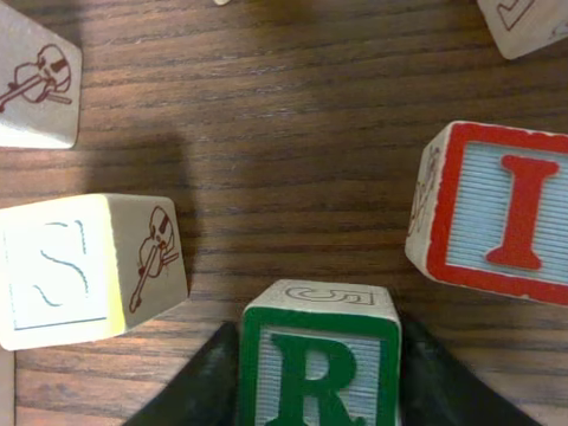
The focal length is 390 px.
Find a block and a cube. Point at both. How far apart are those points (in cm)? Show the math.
Block: at (515, 197), depth: about 6.7 cm
Cube: at (320, 343), depth: about 7.1 cm
Gap in the image plane: about 4.4 cm
Depth gap = 7.1 - 6.7 = 0.4 cm
Total distance = sqrt(gap in the image plane^2 + depth gap^2) = sqrt(4.4^2 + 0.4^2) = 4.4 cm
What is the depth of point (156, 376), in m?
0.108
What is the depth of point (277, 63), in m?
0.104
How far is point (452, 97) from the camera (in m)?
0.098
